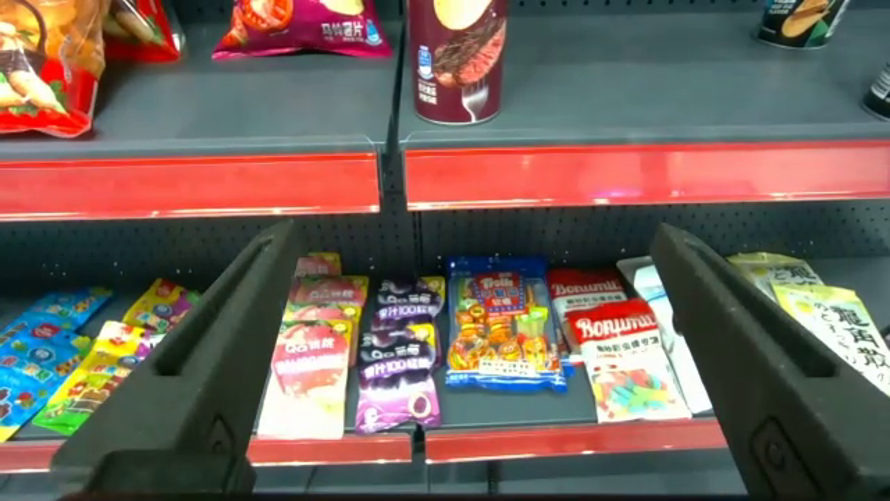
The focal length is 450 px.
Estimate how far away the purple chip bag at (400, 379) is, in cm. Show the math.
Real size ≈ 9.5 cm
Opposite edges: (360, 383), (430, 377)
Size in pixels = √((430 − 360)² + (383 − 377)²) = 70 px
Depth = focal length × real size ÷ size in pixels = 450 × 9.5 ÷ 70 = 61.1 cm
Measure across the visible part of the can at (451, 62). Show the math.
Real size ≈ 6.1 cm
Opposite edges: (412, 62), (502, 62)
Size in pixels = 502 − 412 = 90 px
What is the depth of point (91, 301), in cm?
72.6
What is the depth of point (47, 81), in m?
0.306
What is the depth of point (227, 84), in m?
0.380
